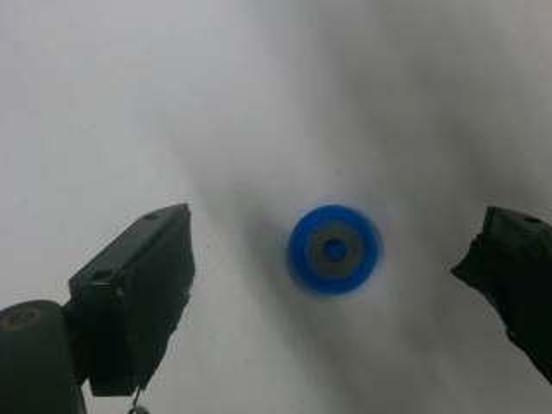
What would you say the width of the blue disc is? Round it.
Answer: 3 cm
